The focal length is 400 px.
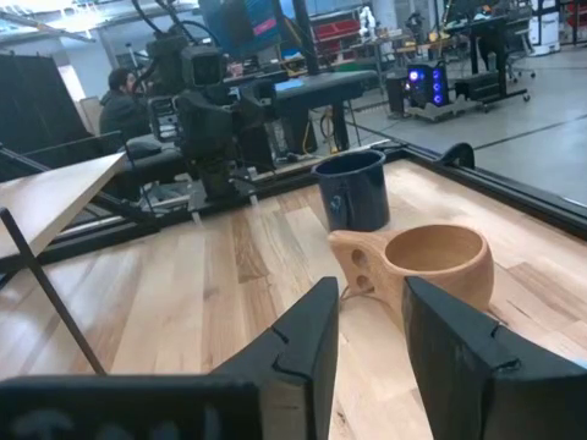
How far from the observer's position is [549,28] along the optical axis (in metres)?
5.067

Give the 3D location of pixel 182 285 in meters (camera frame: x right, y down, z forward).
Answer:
(-0.140, 0.084, 0.521)

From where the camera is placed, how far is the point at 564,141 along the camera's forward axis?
308.2 centimetres

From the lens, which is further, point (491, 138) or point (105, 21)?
point (105, 21)

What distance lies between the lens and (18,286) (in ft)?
2.149

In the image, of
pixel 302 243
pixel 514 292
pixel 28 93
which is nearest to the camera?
pixel 514 292

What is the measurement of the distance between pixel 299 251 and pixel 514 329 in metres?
0.286

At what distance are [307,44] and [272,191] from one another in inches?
38.13

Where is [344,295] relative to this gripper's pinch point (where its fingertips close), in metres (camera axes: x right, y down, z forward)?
(0.033, 0.060, 0.304)

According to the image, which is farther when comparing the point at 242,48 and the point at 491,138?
the point at 491,138

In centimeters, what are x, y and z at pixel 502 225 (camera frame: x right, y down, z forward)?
(25.2, 0.7, 45.5)

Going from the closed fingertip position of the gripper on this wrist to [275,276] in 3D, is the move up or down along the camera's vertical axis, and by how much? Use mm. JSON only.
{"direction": "down", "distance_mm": 50}

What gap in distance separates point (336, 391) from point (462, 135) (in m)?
4.055

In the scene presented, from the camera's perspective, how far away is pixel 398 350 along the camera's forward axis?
1.049 ft

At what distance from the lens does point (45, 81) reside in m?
4.308

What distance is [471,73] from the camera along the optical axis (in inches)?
185.66

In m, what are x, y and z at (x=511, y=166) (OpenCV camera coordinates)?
(1.682, -0.411, 2.897)

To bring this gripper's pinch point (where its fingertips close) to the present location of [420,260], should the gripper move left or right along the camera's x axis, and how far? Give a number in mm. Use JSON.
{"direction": "right", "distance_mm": 98}

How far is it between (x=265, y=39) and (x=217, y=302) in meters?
0.768

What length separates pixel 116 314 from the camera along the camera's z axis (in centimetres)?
49.4

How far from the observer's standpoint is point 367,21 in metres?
4.957

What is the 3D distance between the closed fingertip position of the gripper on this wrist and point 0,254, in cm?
31.6

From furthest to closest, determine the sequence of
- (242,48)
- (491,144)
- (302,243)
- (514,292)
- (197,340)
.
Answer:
1. (491,144)
2. (242,48)
3. (302,243)
4. (197,340)
5. (514,292)

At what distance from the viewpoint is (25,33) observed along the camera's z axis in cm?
445.7

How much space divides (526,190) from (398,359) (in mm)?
325

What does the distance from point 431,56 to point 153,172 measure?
15.531 ft

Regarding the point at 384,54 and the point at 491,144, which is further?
the point at 384,54
